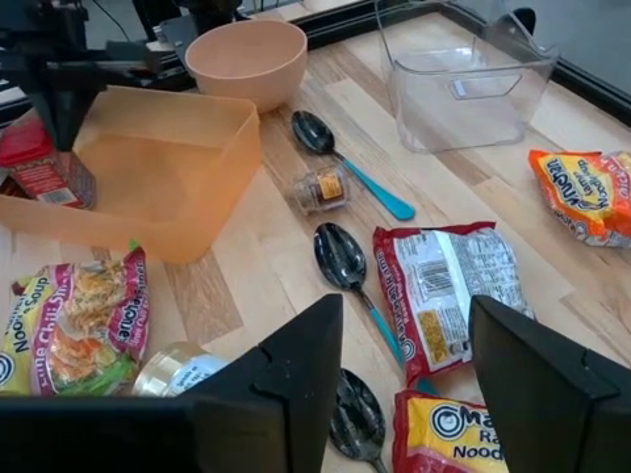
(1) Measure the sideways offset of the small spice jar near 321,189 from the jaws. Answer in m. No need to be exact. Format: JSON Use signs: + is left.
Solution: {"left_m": 0.05}
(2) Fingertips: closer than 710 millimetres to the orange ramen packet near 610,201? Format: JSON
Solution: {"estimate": true}
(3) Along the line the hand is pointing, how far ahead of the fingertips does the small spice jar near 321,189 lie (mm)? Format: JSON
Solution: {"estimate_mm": 312}
